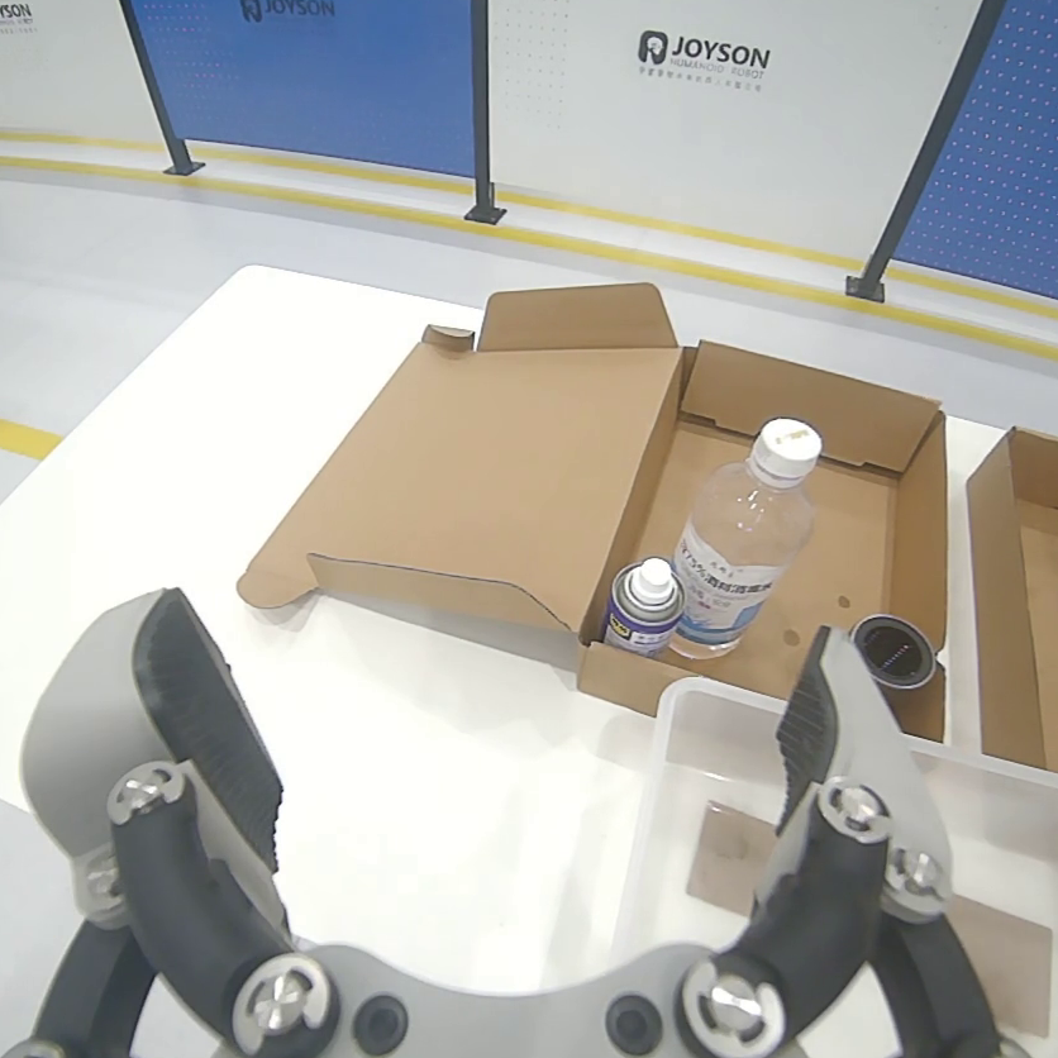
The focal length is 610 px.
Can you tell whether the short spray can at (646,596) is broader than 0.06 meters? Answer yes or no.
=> no
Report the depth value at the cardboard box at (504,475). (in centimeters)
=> ~47.2 centimeters
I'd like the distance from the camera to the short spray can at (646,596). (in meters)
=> ~0.339 meters
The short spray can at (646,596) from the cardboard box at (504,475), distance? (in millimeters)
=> ~181 millimeters
